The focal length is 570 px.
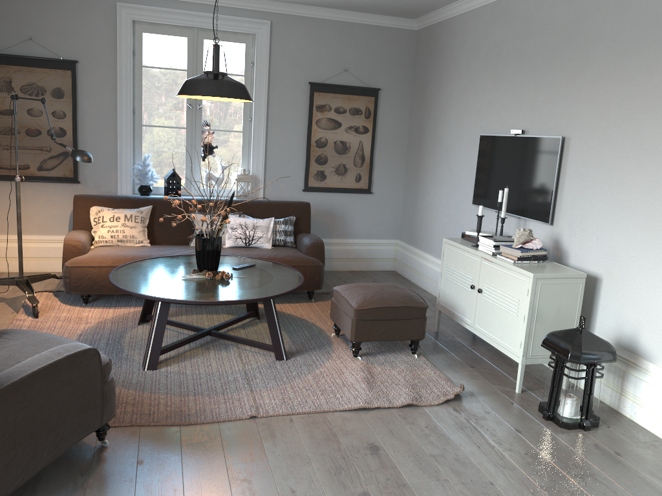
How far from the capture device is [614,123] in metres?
3.46

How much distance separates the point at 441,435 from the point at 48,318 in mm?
2960

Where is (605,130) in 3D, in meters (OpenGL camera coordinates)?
(1.69, 0.70, -3.53)

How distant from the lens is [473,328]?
4.00 m

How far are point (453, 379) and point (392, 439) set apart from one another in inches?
36.3

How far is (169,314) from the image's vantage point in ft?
14.8

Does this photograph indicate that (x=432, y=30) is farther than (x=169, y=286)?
Yes

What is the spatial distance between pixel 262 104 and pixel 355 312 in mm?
2945

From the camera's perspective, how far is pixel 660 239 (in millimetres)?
3136

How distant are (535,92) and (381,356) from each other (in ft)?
7.31

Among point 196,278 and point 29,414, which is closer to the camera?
point 29,414

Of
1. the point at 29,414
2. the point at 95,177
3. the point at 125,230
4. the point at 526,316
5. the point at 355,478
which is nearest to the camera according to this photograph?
the point at 29,414

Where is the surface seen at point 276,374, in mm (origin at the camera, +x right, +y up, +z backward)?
(-337, -803, -3537)

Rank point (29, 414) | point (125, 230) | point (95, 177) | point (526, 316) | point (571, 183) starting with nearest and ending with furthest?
point (29, 414) < point (526, 316) < point (571, 183) < point (125, 230) < point (95, 177)

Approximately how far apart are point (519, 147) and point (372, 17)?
2.51 meters

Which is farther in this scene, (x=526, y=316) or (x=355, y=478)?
(x=526, y=316)

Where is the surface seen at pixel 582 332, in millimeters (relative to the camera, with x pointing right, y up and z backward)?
(1366, -478, -3110)

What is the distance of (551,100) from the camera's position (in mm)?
4030

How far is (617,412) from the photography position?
335cm

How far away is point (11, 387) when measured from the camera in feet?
6.82

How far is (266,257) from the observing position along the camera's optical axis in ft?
16.1

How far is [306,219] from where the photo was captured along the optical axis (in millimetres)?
5592

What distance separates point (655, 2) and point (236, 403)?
3.20m
